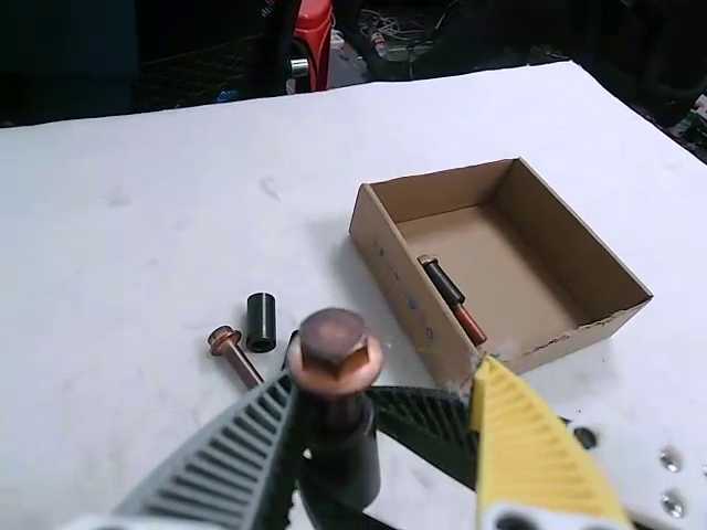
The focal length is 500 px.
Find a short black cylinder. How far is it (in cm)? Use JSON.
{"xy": [261, 339], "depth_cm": 33.8}
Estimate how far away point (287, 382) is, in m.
0.118
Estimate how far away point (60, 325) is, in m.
0.343
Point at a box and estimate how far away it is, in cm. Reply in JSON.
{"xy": [546, 287], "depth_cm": 44.9}
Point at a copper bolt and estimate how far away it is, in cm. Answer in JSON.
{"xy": [224, 339], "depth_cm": 33.6}
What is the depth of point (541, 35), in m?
1.578
